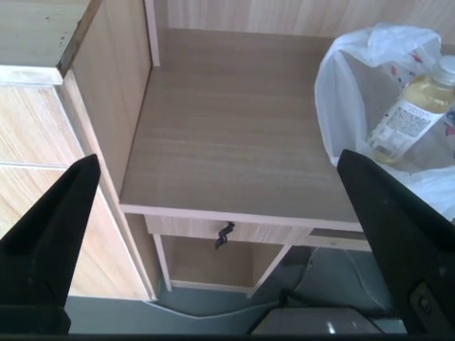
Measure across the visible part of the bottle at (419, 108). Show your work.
Real size: about 5.9 cm
Edges: (403, 92), (434, 123)
Apparent size = sqrt((434 - 403)^2 + (123 - 92)^2) = 44 px
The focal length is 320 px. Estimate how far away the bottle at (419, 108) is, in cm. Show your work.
Distance = focal length * real size / apparent size = 320 * 5.9 / 44 = 42.9 cm
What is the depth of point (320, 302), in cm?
103.9
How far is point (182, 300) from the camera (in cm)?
103.2
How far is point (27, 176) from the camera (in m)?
0.393
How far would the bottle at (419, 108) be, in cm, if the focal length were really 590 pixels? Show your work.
Distance = focal length * real size / apparent size = 590 * 5.9 / 44 = 79.1 cm
